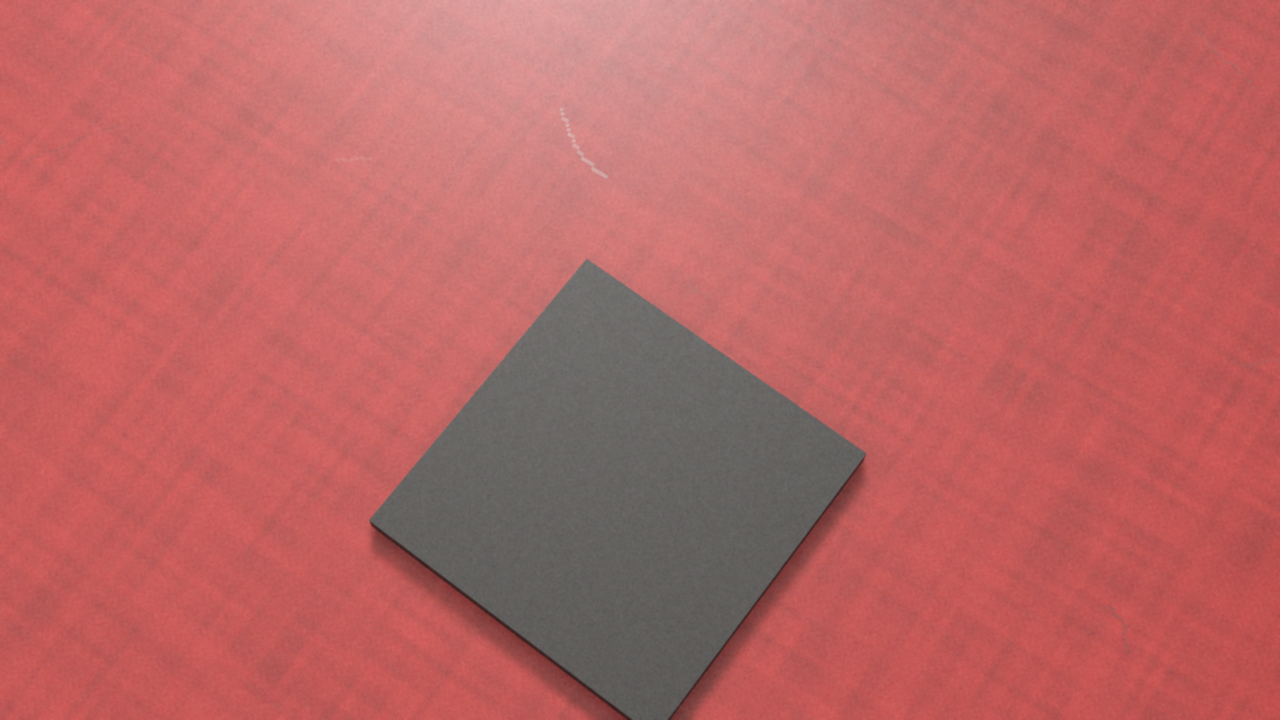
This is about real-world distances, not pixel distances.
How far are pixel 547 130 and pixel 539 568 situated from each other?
79 mm

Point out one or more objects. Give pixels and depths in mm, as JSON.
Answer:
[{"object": "tile", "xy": [619, 495], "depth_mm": 305}]

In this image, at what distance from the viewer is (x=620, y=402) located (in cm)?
31.1

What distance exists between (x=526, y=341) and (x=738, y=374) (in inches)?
1.39

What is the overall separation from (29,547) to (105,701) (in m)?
0.029

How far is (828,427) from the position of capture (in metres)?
0.309

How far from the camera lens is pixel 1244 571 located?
30.5cm

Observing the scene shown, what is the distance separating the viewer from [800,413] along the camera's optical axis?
0.310 m

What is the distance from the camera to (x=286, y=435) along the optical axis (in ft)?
1.025

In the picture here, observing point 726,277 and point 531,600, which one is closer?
point 531,600

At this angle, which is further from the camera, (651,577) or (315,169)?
(315,169)

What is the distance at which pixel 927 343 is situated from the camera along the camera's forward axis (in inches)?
12.53

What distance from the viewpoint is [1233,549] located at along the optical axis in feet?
1.004

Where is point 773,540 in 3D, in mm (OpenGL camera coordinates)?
(21, -29, -302)

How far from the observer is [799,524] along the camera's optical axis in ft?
0.995

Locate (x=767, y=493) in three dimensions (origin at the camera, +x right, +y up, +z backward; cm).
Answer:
(2.0, -2.1, -30.5)

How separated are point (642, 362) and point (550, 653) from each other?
0.050 meters
